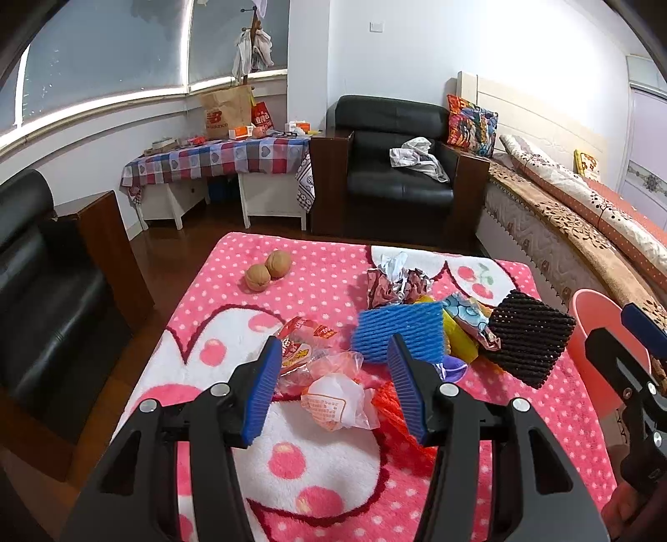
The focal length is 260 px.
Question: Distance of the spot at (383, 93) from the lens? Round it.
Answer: Maybe 5 ft.

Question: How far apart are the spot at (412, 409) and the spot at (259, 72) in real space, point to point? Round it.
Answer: Just about 7 ft.

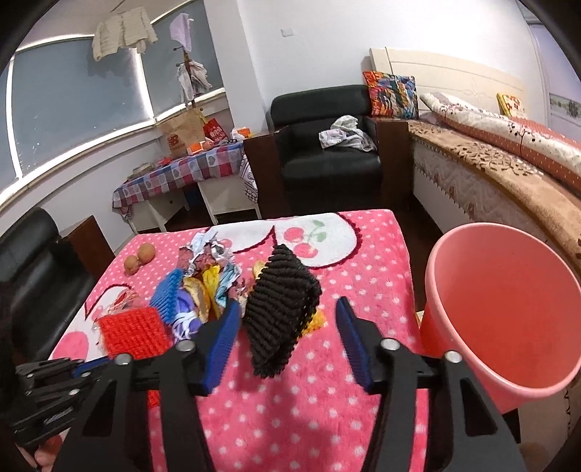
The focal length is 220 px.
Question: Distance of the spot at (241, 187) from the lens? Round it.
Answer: Maybe 4 ft.

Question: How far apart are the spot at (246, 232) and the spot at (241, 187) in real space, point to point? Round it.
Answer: Just about 4 ft.

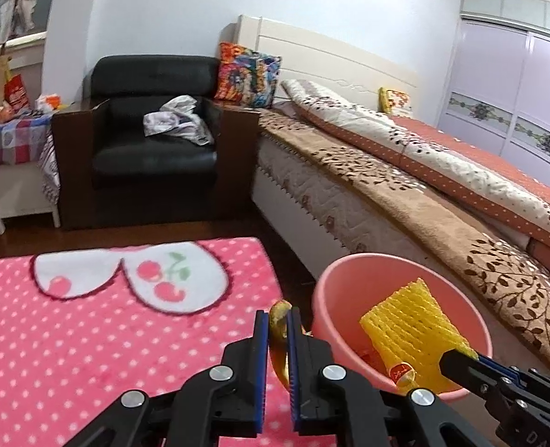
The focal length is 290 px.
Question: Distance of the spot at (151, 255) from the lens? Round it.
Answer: Maybe 1 ft.

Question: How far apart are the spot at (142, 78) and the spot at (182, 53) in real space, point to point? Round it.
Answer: Just about 1 ft.

